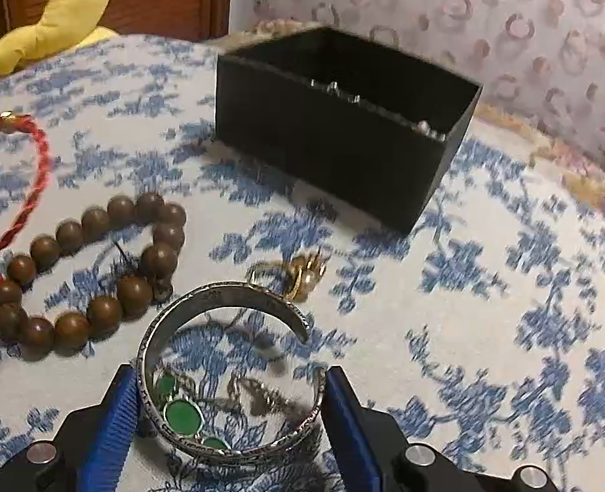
**Question:** Find the depth of point (200, 123). Round it.
**Answer:** Approx. 25 cm.

**Question:** Given point (424, 349) and point (24, 177), return the one farther from the camera.
**Answer:** Point (24, 177).

**Question:** So how much further back is point (320, 0) than point (2, 232), then? Round it.
**Answer:** Approx. 172 cm.

**Question:** Which one is less deep in the scene, point (252, 359) or point (204, 53)?
**Answer:** Point (252, 359).

**Question:** Estimate how far point (424, 349) lies from point (24, 177) in the physical scene. Round it.
**Answer:** Approx. 23 cm.

**Question:** Calculate the distance from point (2, 232) to point (204, 53). Round it.
**Answer:** Approx. 28 cm.

